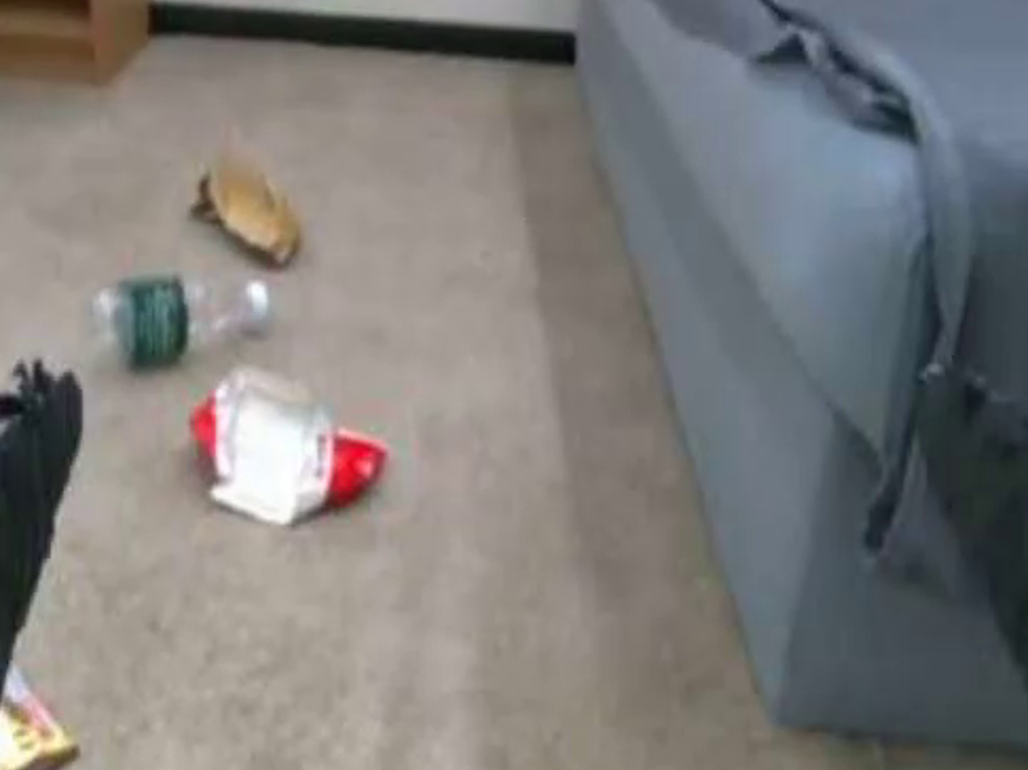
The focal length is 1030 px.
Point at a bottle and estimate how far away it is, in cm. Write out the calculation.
Location: (155, 318)
Edge pixels: (97, 327), (272, 311)
Apparent size = √((272 - 97)² + (327 - 311)²) = 176 px
Actual size ≈ 17.7 cm
Distance = focal length · actual size / apparent size = 1030 · 17.7 / 176 = 103.6 cm
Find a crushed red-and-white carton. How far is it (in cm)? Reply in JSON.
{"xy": [282, 462], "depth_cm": 82.5}
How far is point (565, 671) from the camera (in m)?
0.706
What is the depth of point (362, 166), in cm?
148.7
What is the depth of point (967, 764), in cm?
65.9
